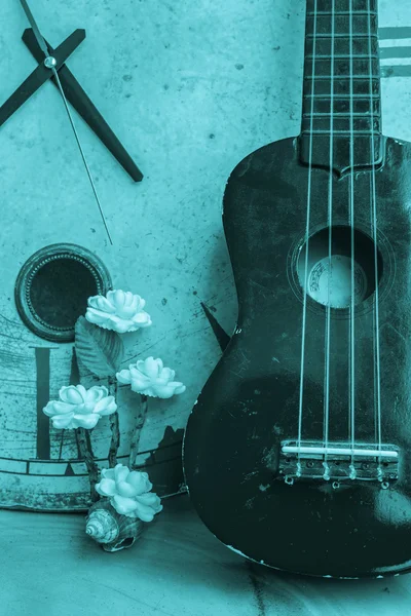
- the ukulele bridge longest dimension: 2.5 inches
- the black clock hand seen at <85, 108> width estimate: 0.4 inches
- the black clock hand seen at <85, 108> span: 4.8 inches
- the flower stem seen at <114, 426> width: 0.2 inches
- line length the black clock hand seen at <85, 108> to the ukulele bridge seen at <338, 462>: 11.4 inches
